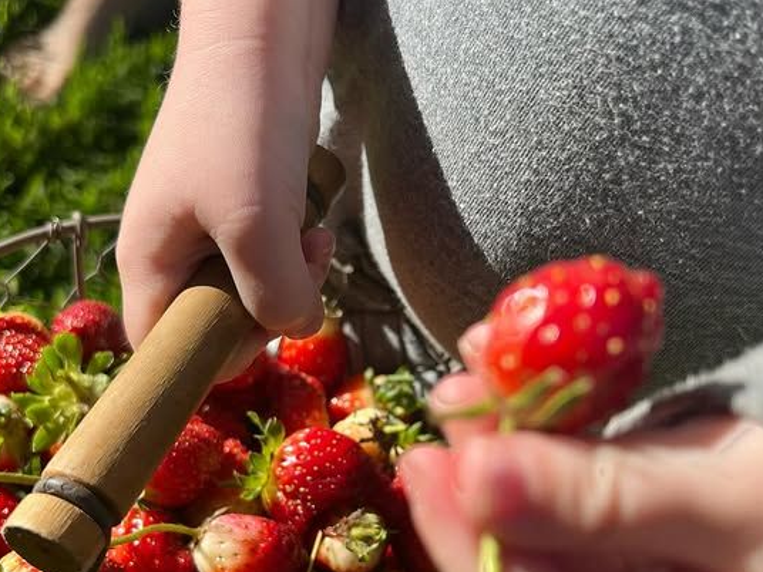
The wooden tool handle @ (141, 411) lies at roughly 32 cm from the camera.
